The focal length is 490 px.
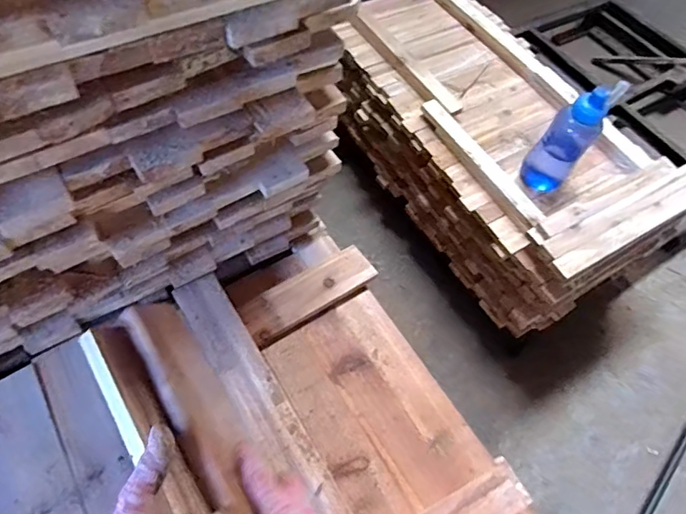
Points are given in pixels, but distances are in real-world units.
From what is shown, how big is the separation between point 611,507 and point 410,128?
106.4cm

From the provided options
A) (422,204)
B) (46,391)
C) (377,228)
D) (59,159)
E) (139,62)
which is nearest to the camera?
(139,62)

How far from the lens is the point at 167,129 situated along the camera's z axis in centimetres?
45.4

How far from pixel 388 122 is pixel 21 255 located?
100.4cm

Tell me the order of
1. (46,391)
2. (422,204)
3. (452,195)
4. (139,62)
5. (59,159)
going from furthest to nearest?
1. (422,204)
2. (452,195)
3. (46,391)
4. (59,159)
5. (139,62)

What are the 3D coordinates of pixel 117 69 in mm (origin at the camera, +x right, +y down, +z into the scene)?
(-176, -147, 370)

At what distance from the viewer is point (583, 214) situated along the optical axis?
1050 millimetres

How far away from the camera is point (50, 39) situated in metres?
0.323

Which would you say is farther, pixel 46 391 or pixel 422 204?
pixel 422 204

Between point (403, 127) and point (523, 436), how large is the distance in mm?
842

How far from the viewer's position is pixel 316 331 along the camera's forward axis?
700 millimetres

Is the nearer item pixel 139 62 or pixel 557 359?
pixel 139 62

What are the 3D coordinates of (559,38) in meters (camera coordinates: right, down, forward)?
(0.998, -1.010, 2.250)

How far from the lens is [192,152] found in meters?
0.465

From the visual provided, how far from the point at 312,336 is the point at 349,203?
3.540 feet

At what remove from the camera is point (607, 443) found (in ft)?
4.427

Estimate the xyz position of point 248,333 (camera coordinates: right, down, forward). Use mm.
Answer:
(-128, 103, 662)

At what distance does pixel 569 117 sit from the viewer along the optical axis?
3.337ft

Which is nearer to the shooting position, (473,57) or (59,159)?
(59,159)

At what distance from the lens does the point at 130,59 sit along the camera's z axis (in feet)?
1.200

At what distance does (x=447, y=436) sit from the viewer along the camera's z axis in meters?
0.645

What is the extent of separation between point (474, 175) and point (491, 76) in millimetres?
354

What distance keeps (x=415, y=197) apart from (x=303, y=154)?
776 millimetres
